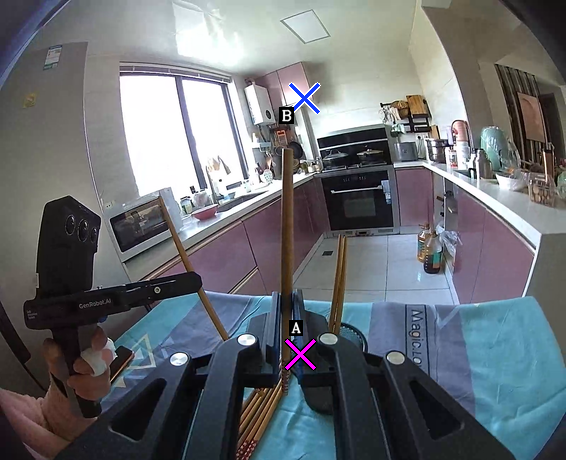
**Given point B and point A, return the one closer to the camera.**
point A

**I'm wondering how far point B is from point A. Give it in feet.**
9.1ft

